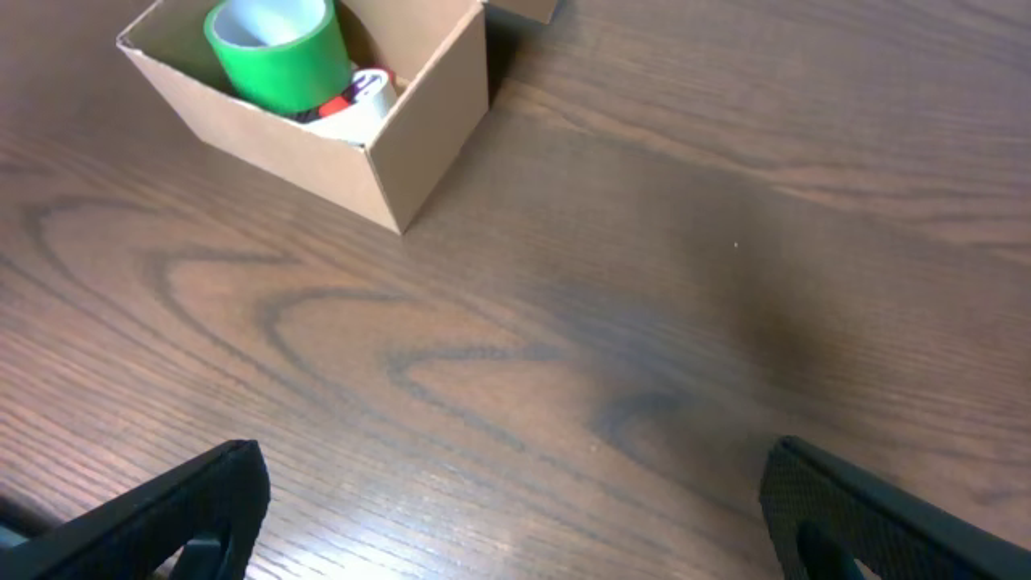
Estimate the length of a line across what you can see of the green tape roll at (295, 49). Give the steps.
Real span ≈ 8.3 cm
Edges: (218, 57), (347, 57)
Apparent span = 347 − 218 = 129 px
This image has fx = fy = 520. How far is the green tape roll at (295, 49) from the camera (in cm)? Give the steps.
Distance from the camera = focal length × real span / apparent span = 520 × 8.3 / 129 = 33.5 cm
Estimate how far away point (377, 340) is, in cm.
34.7
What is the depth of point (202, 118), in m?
0.365
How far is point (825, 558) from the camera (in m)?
0.081
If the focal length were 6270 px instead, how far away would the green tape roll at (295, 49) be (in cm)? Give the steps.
Distance from the camera = focal length × real span / apparent span = 6270 × 8.3 / 129 = 403.4 cm
